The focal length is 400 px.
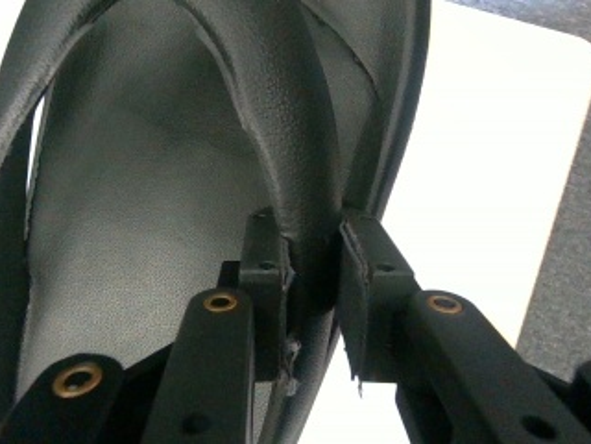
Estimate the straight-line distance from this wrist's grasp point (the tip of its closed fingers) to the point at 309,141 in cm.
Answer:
3.5

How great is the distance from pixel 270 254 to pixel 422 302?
0.031 m

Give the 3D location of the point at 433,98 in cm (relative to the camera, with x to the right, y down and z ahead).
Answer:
(11.9, -10.7, 35.6)

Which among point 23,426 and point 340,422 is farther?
point 340,422

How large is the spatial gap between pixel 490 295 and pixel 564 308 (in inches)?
31.86

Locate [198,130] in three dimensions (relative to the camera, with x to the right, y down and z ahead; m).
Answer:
(-0.035, -0.033, 0.142)

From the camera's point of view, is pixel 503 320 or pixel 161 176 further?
pixel 503 320

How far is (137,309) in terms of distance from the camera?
151 mm

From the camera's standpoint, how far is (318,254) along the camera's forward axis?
3.75 inches

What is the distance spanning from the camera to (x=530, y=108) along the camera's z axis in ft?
1.173

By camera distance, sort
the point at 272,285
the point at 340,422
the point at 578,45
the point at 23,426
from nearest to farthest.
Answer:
1. the point at 23,426
2. the point at 272,285
3. the point at 340,422
4. the point at 578,45

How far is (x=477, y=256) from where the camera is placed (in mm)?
347

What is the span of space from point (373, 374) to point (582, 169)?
45.28 inches

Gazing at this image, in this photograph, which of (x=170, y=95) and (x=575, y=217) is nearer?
(x=170, y=95)

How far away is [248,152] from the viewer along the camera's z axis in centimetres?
14.0

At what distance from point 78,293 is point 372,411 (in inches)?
10.67

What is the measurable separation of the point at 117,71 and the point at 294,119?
0.304 ft

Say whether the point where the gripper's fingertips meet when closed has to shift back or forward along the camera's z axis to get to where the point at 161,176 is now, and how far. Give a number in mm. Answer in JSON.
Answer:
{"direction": "forward", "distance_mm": 29}

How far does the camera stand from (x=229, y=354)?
0.060 m

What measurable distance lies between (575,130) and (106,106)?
1.280ft

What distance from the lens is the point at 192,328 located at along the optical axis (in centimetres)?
6.5

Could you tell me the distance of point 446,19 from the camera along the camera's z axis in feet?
1.185

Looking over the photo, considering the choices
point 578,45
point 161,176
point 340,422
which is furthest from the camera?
point 578,45

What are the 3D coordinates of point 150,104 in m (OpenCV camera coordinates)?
(-0.053, -0.043, 0.144)

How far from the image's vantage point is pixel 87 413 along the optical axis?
0.051 meters

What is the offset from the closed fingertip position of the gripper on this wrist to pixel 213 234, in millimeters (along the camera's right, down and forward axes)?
(-30, -2, 27)

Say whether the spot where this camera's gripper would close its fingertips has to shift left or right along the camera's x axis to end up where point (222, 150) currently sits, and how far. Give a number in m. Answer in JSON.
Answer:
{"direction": "left", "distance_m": 0.027}
